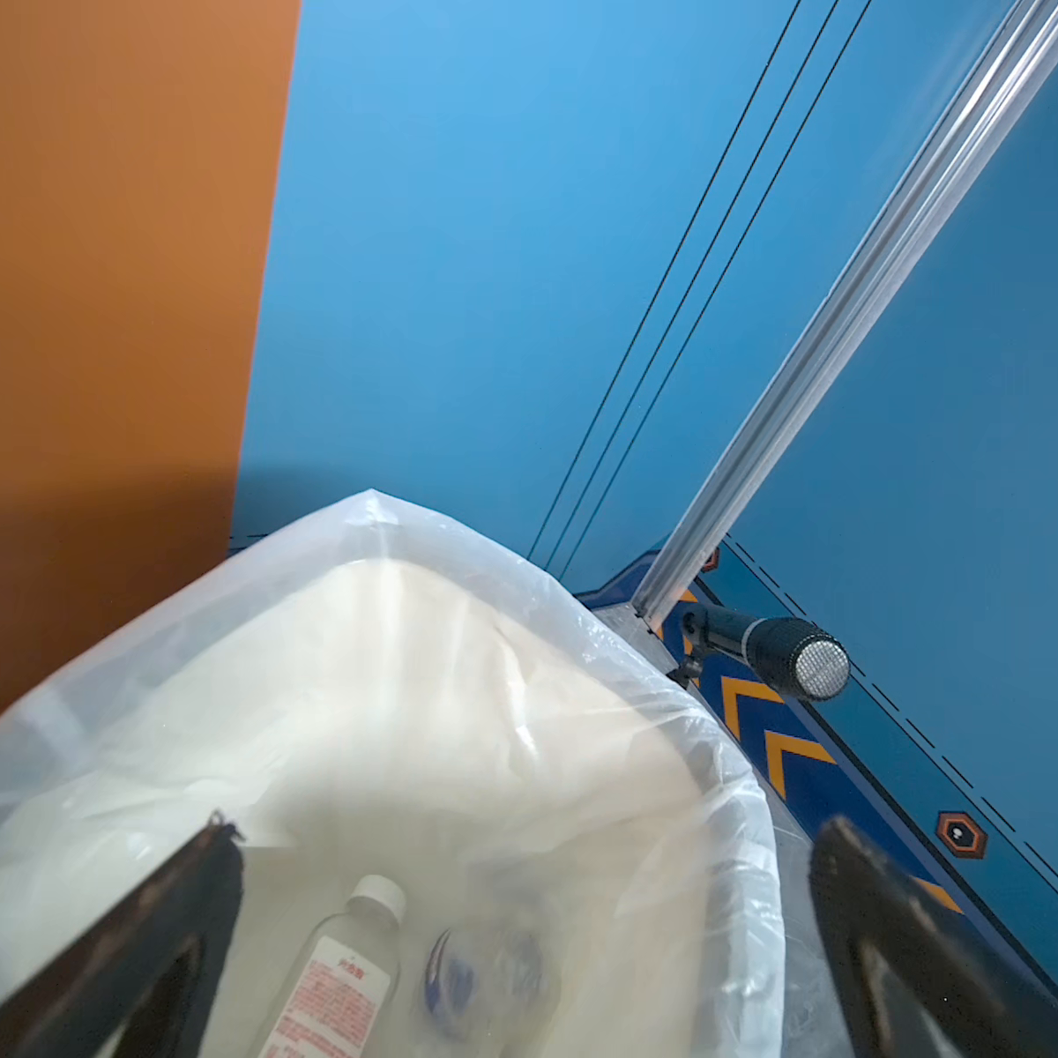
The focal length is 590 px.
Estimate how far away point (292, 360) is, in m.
0.39
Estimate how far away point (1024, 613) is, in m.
0.56
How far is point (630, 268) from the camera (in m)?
0.49
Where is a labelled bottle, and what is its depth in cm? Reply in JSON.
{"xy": [329, 1004], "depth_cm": 32.8}
